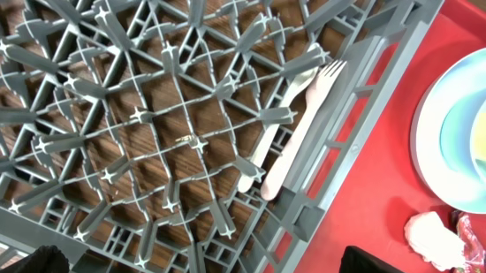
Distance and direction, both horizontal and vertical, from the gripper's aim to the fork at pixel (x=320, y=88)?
Right: 11.5 cm and up: 1.1 cm.
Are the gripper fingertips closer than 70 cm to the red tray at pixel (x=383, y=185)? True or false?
True.
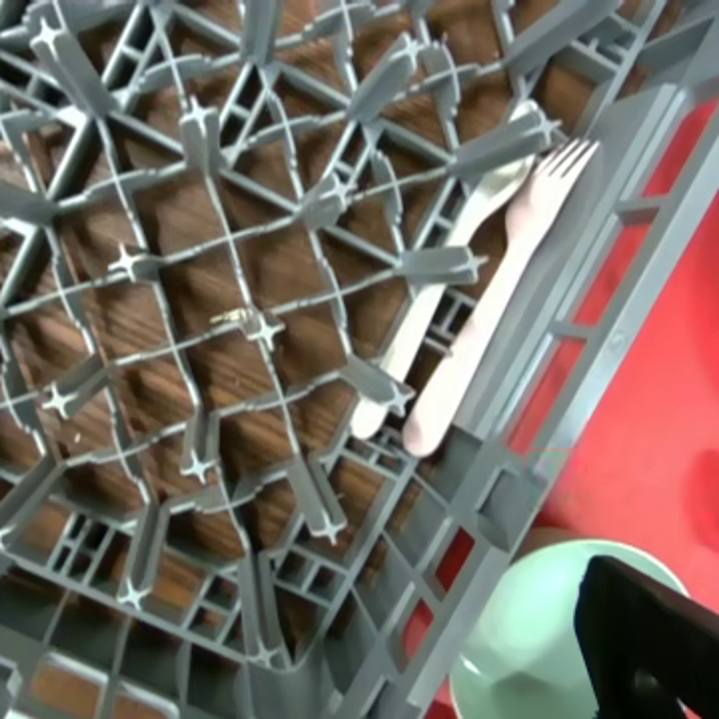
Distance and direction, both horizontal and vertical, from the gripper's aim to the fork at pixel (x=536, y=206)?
Right: 11.6 cm and up: 0.9 cm.
